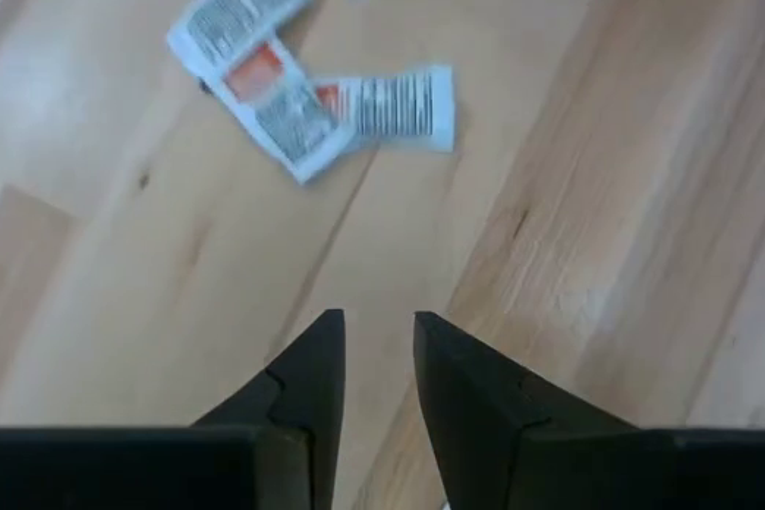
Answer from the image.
fingertips to the white packet at x=397, y=107 (meters; count right and down and forward as positive):
(+0.011, -0.043, +0.074)
